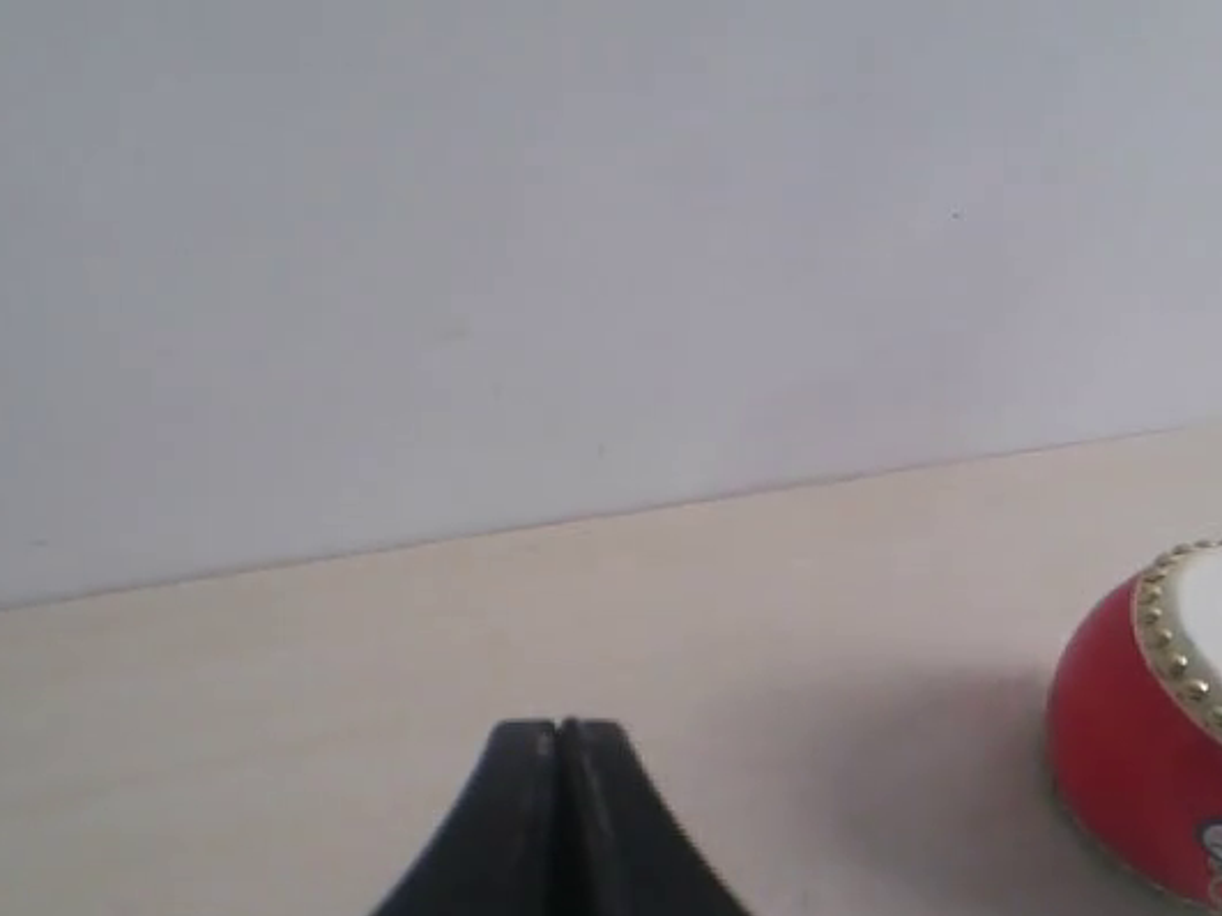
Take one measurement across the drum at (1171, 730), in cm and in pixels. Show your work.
True span: about 13.5 cm
Edge pixels: (1171, 553), (1171, 891)
Span in the image = 891 - 553 = 338 px
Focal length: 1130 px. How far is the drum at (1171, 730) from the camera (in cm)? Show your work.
Distance from the camera = focal length * true span / span in the image = 1130 * 13.5 / 338 = 45.1 cm
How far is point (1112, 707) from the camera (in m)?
0.455
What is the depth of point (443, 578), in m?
0.556
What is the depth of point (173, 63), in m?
0.367
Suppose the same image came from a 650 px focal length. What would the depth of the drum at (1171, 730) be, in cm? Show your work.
Distance from the camera = focal length * true span / span in the image = 650 * 13.5 / 338 = 26.0 cm
